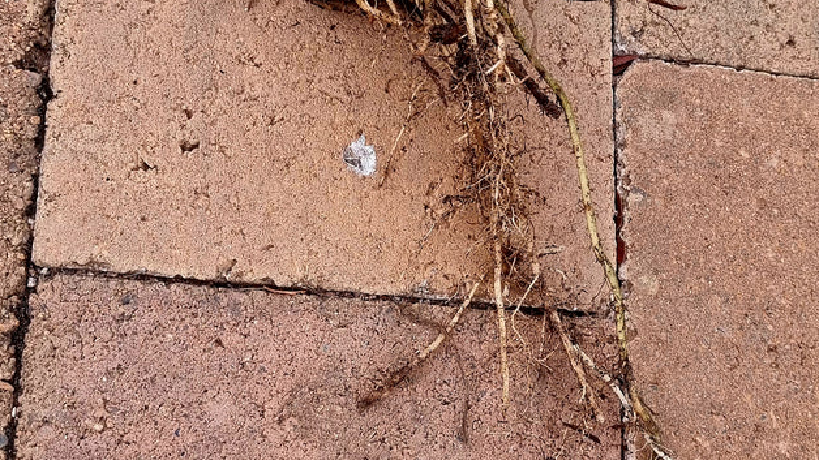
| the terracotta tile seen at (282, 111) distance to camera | 21 in |
